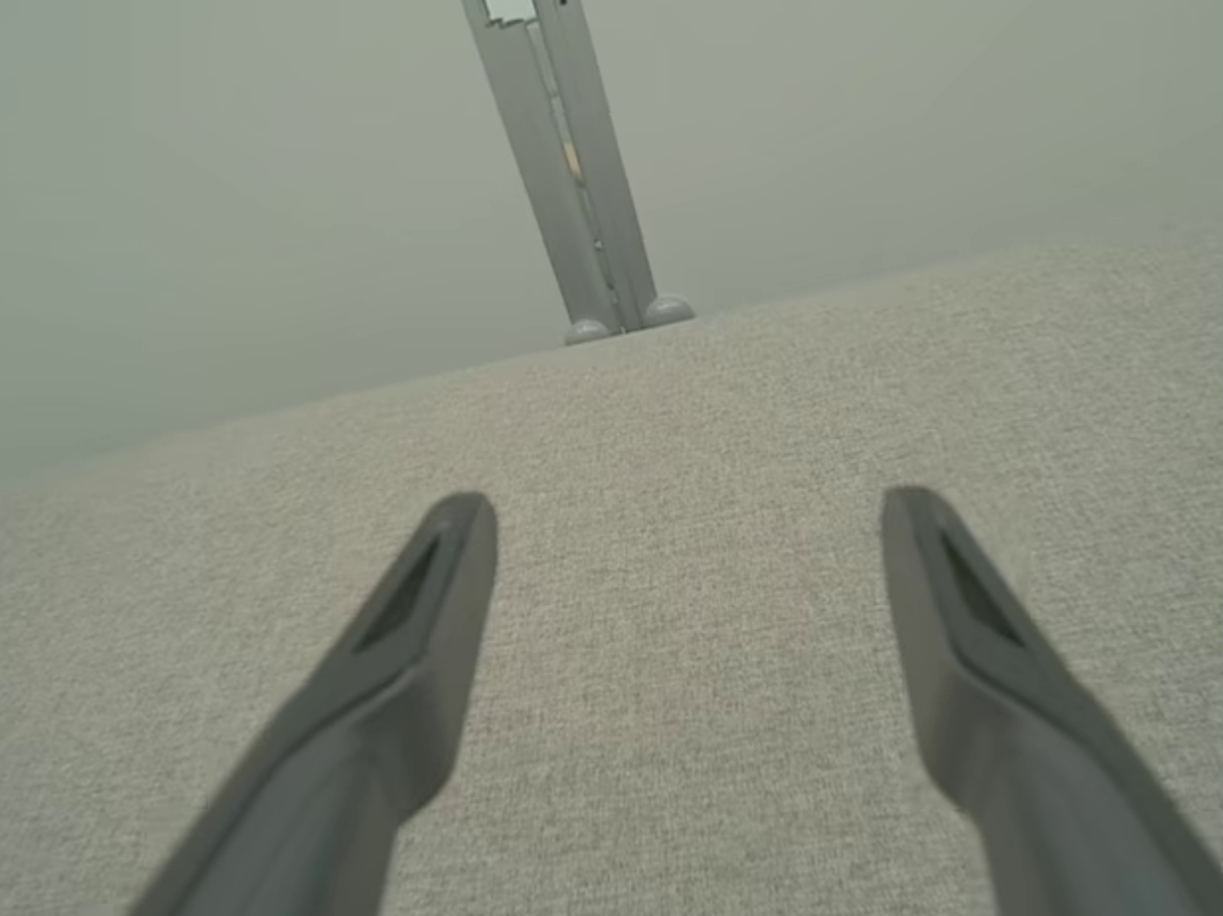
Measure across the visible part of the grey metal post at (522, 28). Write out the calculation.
Real size ≈ 8.0 cm
Edge pixels: (474, 44), (585, 8)
Apparent size = √((585 - 474)² + (44 - 8)²) = 117 px
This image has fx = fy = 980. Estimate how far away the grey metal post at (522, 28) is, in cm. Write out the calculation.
Depth = focal length × real size / apparent size = 980 × 8.0 / 117 = 67.0 cm
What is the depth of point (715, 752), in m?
0.24
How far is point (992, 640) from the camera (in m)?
0.08
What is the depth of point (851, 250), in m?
0.76
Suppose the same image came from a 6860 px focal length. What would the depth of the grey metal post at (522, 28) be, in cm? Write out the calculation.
Depth = focal length × real size / apparent size = 6860 × 8.0 / 117 = 469.1 cm
